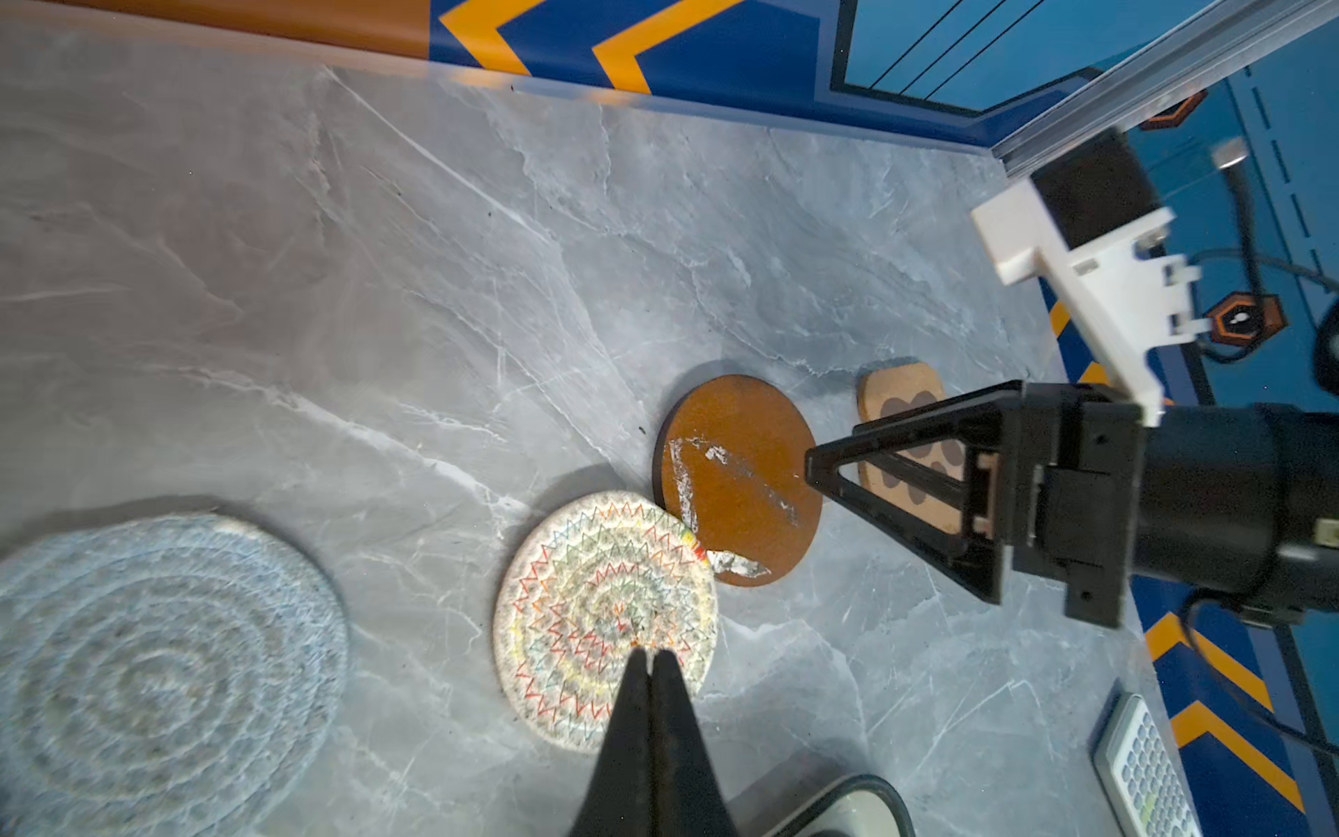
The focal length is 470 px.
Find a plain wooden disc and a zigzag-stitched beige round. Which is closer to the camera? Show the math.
Plain wooden disc: pixel (736, 437), depth: about 26.2 cm
Zigzag-stitched beige round: pixel (607, 585), depth: about 22.0 cm
Compare the depths: 22.0 < 26.2
Closer: zigzag-stitched beige round
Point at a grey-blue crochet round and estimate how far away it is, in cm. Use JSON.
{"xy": [174, 632], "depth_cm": 15.4}
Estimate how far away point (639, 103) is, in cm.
29.4
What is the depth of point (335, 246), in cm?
20.1
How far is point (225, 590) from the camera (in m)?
0.161
